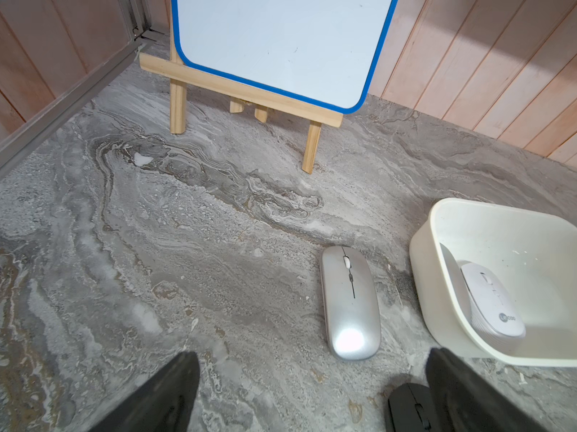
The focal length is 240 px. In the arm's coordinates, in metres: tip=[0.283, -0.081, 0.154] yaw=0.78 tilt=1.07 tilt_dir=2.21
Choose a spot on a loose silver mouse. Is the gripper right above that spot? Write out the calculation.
Loose silver mouse: pixel (349, 302)
Where the gripper would land: (275, 375)
Error right in the image ≈ 0.063 m
Error up in the image ≈ 0.055 m
Image right, in the arm's axes = (cos(yaw), sin(yaw)) = (cos(0.78), sin(0.78)) = (0.711, 0.703)
Image up, in the arm's axes = (-sin(yaw), cos(yaw)) = (-0.703, 0.711)
Move = error right · image right + error up · image up = 0.063 · (0.711, 0.703) + 0.055 · (-0.703, 0.711) = (0.006, 0.083) m
Goal = tip + move = (0.283, -0.081) + (0.006, 0.083) = (0.289, 0.002) m
Length of the move = √(0.006² + 0.083²) = 0.083 m
Lined up (within 0.02 m)? 0.083 ≥ 0.02, so no
